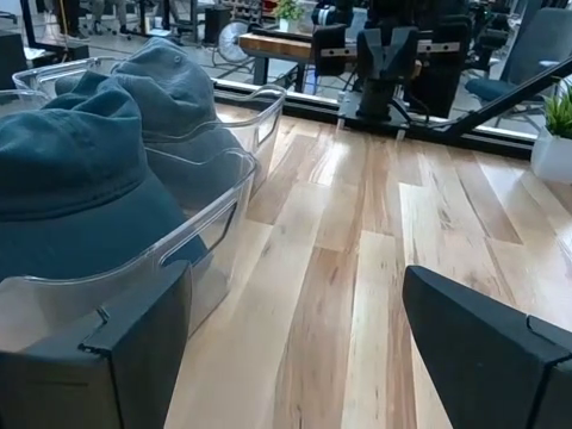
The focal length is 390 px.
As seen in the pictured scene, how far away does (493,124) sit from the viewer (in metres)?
0.72

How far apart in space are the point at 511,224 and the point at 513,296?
0.493 feet

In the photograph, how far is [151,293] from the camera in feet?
0.26

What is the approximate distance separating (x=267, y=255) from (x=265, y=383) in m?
0.13

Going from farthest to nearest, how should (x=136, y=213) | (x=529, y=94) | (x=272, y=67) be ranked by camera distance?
(x=272, y=67) > (x=529, y=94) > (x=136, y=213)

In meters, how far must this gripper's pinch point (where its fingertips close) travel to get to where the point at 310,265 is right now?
0.24

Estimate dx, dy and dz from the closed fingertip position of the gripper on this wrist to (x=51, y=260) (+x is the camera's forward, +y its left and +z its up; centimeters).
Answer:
(9.4, 13.4, -0.5)

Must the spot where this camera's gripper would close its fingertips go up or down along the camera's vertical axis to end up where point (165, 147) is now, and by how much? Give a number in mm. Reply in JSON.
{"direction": "up", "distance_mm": 76}

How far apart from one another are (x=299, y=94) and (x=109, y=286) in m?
0.73

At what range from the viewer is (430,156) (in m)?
0.64

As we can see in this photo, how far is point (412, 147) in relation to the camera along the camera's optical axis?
0.67 metres

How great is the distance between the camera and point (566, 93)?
581mm

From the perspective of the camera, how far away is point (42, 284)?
0.14 m

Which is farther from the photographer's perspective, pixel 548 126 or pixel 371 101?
pixel 371 101

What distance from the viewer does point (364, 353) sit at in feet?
0.90

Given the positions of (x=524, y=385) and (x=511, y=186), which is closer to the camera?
(x=524, y=385)

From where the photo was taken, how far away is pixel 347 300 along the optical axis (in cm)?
31.9

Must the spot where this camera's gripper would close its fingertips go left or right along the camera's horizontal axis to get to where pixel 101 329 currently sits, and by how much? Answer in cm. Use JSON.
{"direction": "left", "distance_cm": 3.8}

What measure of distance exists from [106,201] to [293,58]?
1.62 meters

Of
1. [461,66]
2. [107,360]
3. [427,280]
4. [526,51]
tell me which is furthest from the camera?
[526,51]

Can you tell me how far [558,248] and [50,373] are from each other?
1.681 ft

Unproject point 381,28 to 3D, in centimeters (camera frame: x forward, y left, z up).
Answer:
(48.6, -12.0, 23.3)

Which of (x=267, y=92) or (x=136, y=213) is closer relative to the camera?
(x=136, y=213)

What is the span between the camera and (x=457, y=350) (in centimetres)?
8.3

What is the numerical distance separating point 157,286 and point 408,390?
0.22 m

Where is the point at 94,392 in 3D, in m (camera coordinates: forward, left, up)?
(0.053, 0.027, -0.025)

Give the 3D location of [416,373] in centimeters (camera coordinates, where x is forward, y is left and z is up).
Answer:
(26.5, -8.9, -10.9)
